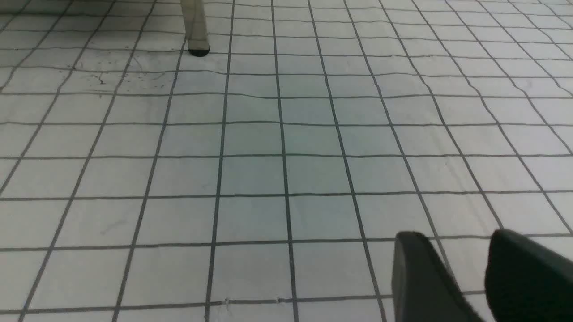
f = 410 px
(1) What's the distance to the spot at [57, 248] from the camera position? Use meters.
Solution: Its depth is about 0.245m.
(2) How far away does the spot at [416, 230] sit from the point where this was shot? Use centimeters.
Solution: The depth is 27.3cm.
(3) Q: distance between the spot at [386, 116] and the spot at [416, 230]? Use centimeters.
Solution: The distance is about 12.6cm.
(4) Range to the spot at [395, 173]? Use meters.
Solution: 0.310m, roughly.
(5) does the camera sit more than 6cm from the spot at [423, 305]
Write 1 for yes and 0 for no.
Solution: 1
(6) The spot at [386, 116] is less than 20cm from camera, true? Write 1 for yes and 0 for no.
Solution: 0
